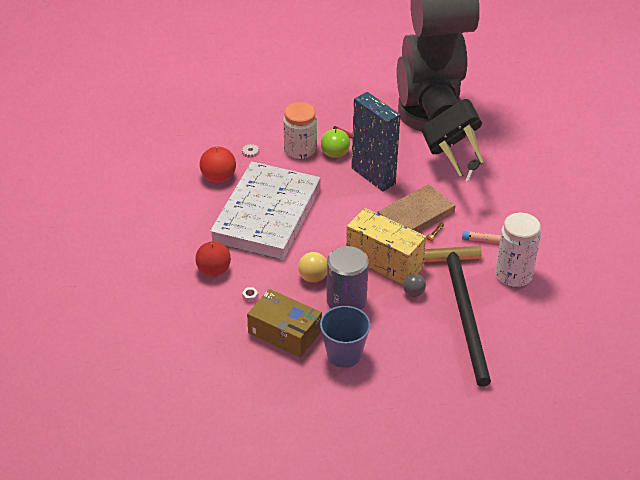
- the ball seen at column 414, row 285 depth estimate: 2.14 metres
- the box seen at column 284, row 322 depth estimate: 2.05 metres
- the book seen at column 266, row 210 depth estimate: 2.29 metres
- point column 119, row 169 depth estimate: 2.43 metres
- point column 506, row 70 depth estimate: 2.69 metres
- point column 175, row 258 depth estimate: 2.24 metres
